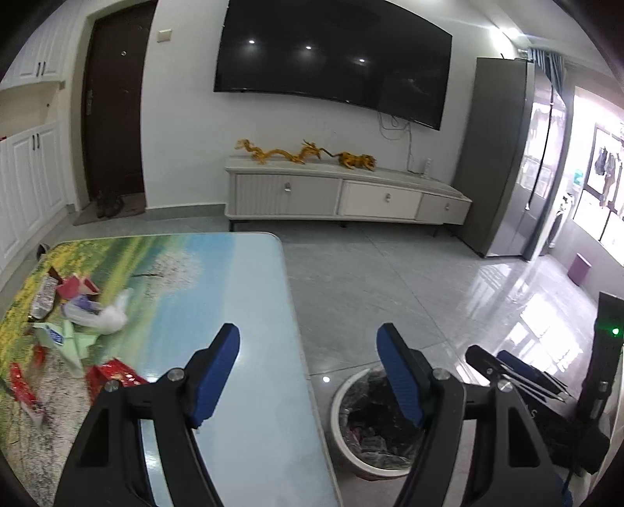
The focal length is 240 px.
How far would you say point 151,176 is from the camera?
122.9cm

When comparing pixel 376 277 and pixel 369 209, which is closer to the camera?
pixel 376 277

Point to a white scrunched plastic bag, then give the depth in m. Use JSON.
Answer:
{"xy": [111, 318], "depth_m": 0.213}

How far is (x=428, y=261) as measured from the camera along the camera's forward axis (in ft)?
4.592

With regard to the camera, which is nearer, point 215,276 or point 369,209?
point 215,276

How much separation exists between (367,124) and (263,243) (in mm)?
1376

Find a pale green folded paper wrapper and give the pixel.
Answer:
[72,341]

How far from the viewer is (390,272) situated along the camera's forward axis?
1240mm

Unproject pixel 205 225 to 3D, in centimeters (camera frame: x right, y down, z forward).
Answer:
(-64.5, -23.5, 139.4)

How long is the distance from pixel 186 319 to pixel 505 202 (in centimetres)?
198.8

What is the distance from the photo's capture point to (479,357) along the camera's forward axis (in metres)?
0.156

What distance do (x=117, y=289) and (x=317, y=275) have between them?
0.915m

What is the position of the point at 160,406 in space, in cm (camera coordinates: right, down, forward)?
(-4.7, 4.5, 5.4)

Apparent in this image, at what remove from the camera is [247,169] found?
1097 millimetres

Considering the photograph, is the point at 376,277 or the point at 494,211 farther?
the point at 494,211

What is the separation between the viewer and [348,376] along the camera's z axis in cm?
71.5

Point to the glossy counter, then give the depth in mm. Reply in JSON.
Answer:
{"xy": [242, 296], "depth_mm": 317}

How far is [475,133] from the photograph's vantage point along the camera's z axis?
1.425 meters

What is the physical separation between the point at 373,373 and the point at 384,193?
3.932ft

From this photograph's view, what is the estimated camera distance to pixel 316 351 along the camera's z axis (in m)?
0.785
